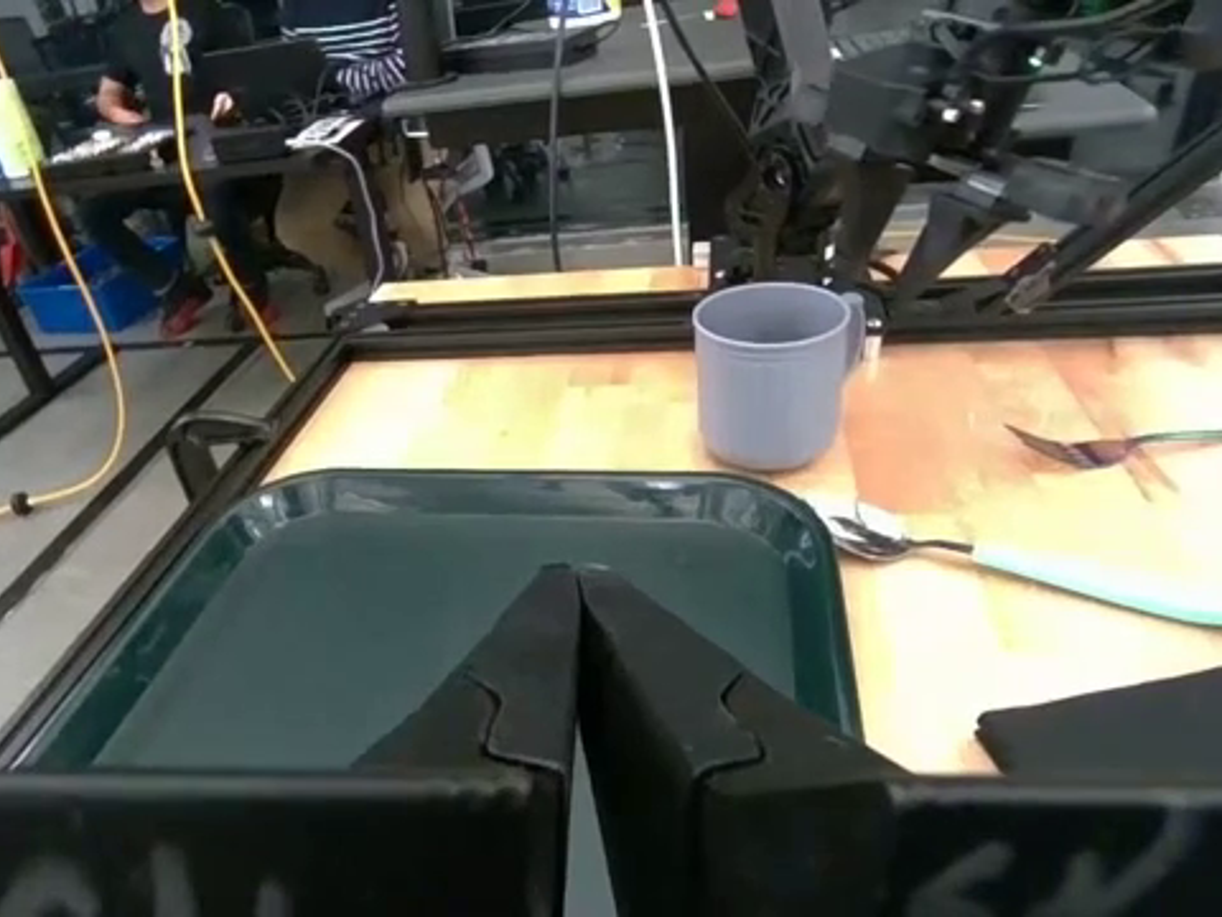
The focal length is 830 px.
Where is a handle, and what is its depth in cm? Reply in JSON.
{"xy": [1131, 589], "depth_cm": 37.8}
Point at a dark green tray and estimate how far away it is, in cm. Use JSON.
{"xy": [350, 576], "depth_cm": 46.3}
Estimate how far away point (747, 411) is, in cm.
47.4
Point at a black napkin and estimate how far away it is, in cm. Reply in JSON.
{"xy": [1210, 724], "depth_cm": 31.2}
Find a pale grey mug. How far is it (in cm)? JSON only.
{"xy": [757, 385], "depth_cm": 46.2}
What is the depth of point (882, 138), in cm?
43.8
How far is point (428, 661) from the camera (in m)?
0.405
